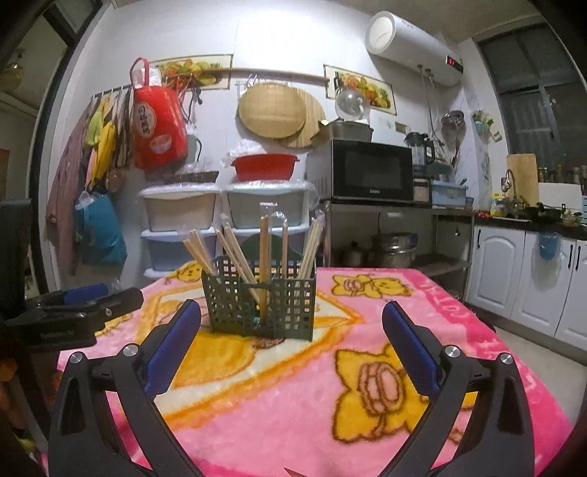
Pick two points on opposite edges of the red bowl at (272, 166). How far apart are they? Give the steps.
Physical span: about 25.0 cm
Opposite edges: (235, 168), (294, 166)
Span in the image = sqrt((294 - 235)^2 + (168 - 166)^2) = 59 px
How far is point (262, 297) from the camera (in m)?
0.33
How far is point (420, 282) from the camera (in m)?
0.56
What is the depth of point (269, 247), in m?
0.31
